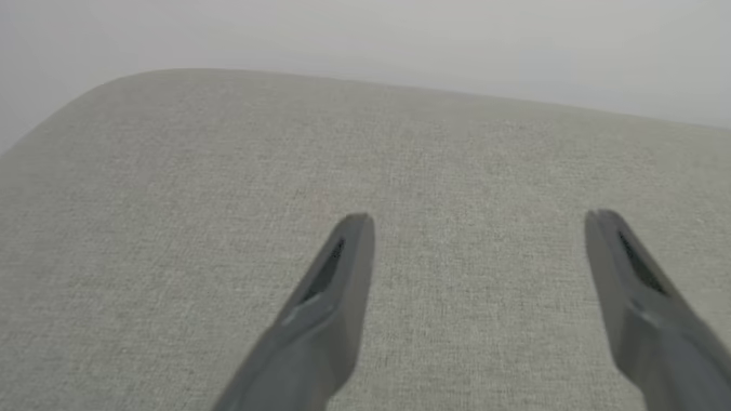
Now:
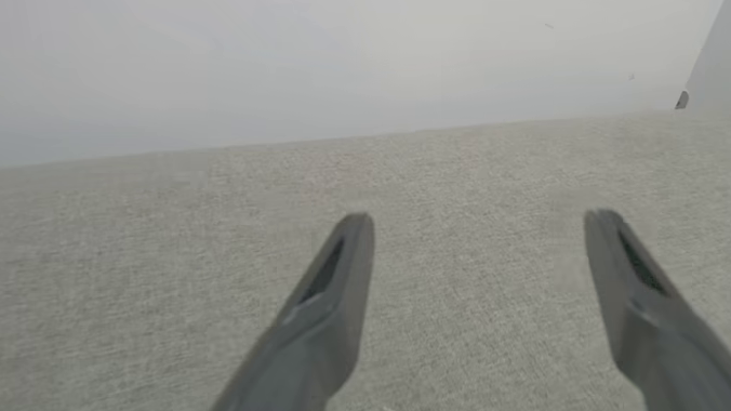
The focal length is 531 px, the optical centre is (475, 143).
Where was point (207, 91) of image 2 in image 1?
[550, 76]
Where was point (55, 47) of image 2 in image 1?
[481, 34]
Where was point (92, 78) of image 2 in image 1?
[492, 56]
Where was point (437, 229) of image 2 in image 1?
[720, 162]
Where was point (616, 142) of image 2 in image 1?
out of view
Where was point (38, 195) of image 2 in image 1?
[503, 102]
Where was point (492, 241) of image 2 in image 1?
out of view
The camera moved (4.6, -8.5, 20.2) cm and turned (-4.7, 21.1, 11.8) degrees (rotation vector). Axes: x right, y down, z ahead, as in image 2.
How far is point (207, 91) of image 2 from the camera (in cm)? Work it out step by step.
In image 1: (550, 76)
Lens distortion: small
Corrected for the turn = (550, 76) rotated by (4.7, -21.1, -11.8) degrees = (332, 35)
Shift in x = 332 - 207 = 125 px
Pixels from centre = 332 - 475 = -143 px
Depth = (focal length * move right - pixels from centre * move ahead) / shift = (531 * 4.6 - (-143) * 20.2) / 125 = (2442.6 - (-2888.6)) / 125 = 5331.2 / 125 = 42.6 cm
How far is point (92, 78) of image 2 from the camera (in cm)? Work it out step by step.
In image 1: (492, 56)
Lens distortion: small
Corrected for the turn = (492, 56) rotated by (4.7, -21.1, -11.8) degrees = (264, 23)
Shift in x = 264 - 92 = 172 px
Pixels from centre = 264 - 475 = -211 px
Depth = (focal length * move right - pixels from centre * move ahead) / shift = (531 * 4.6 - (-211) * 20.2) / 172 = (2442.6 - (-4262.2)) / 172 = 6704.8 / 172 = 39.0 cm
